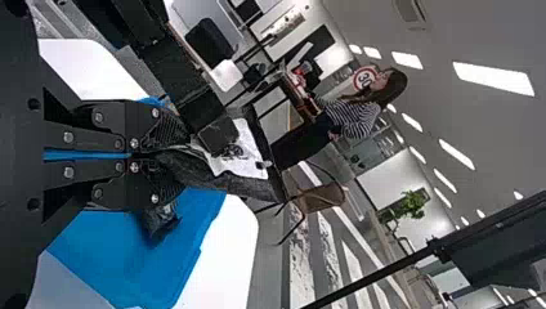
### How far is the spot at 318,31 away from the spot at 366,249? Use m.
They're about 4.86 m apart.

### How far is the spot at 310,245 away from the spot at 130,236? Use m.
They're about 3.09 m apart.

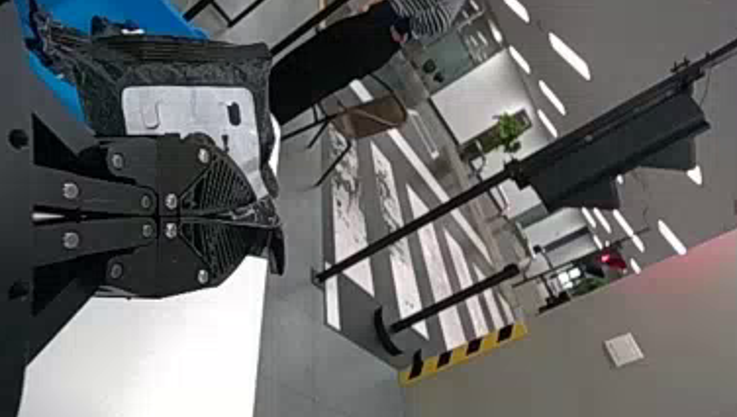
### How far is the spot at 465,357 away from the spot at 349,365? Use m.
They're about 0.65 m apart.

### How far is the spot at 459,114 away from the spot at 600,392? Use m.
They're about 5.71 m apart.

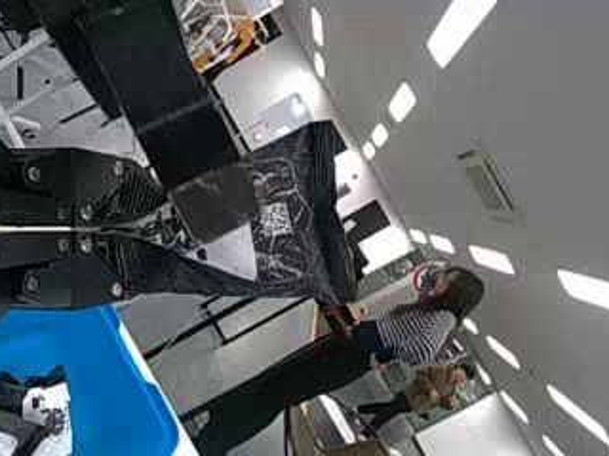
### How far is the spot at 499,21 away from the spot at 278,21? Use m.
They're about 4.59 m apart.

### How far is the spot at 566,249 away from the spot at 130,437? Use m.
They're about 3.86 m apart.

